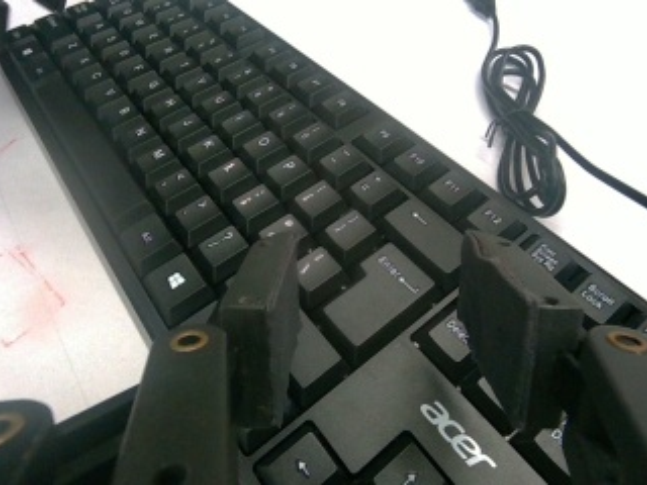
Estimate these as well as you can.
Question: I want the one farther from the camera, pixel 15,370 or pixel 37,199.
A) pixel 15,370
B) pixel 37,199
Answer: B

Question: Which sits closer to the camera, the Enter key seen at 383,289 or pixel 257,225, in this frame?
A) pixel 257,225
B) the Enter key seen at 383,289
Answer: B

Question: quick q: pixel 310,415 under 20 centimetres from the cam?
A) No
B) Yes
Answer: B

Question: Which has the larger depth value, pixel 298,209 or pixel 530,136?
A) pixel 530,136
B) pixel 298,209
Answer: A

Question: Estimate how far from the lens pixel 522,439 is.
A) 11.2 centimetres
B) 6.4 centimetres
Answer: A

